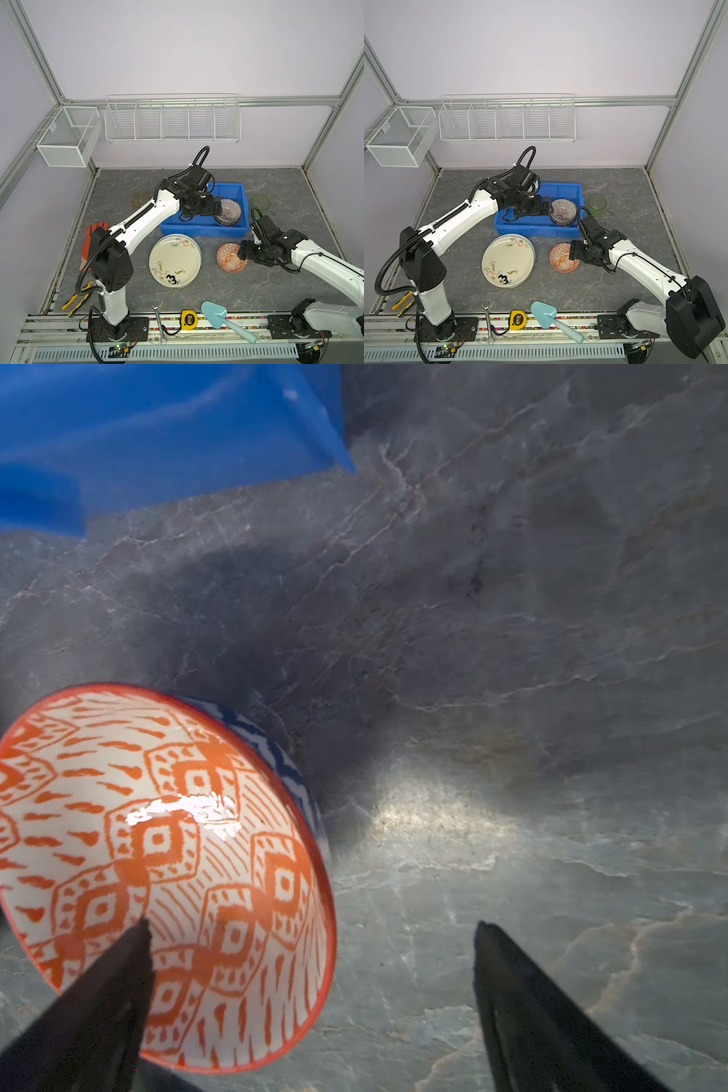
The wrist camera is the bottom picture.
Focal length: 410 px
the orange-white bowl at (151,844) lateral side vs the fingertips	Left.
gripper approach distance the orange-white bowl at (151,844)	6.5 cm.
